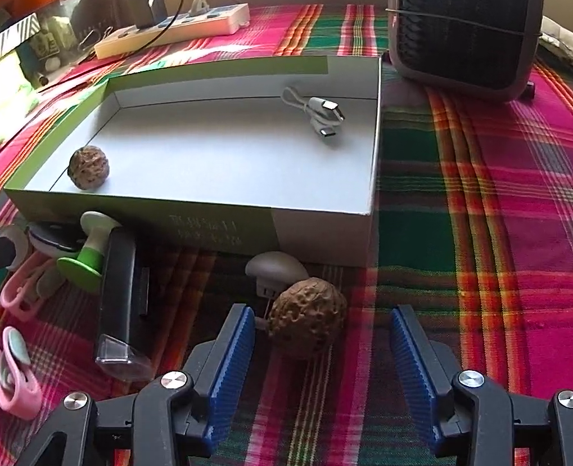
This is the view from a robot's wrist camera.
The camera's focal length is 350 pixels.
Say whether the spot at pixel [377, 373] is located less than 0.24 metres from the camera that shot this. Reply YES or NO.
YES.
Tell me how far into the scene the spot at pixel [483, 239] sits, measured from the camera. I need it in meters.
0.149 metres.
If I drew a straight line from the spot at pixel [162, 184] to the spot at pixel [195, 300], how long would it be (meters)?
0.089 metres.
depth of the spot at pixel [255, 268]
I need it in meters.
0.134 metres.
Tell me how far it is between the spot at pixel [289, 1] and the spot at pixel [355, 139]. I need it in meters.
0.466 metres.
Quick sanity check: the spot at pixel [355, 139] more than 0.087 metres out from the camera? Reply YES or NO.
YES.
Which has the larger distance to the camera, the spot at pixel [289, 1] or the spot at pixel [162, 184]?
The spot at pixel [289, 1].
